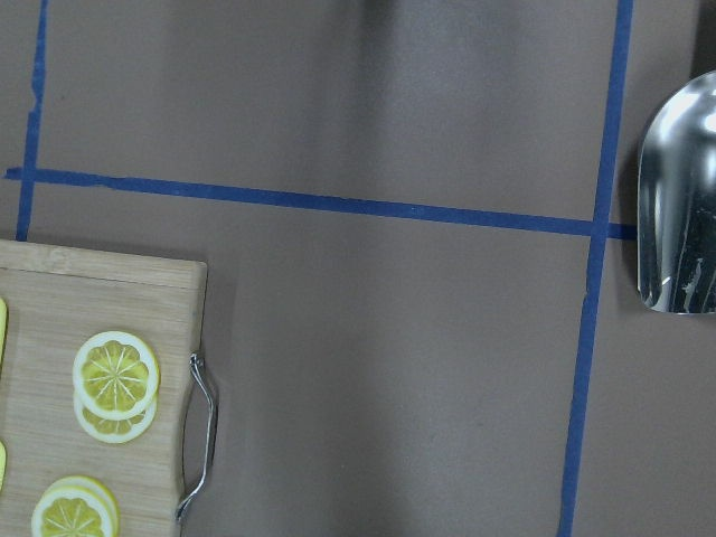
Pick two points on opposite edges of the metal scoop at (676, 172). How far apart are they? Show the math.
Real span ≈ 13.5 cm
Edges: (676, 93), (676, 312)
Span in pixels = 312 - 93 = 219 px
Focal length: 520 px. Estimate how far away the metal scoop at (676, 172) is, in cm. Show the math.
Distance from the camera = focal length * real span / span in pixels = 520 * 13.5 / 219 = 32.1 cm
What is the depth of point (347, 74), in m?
0.356
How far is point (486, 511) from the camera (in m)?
0.351
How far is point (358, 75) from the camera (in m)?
0.355
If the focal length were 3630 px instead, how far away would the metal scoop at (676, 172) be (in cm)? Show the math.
Distance from the camera = focal length * real span / span in pixels = 3630 * 13.5 / 219 = 223.8 cm
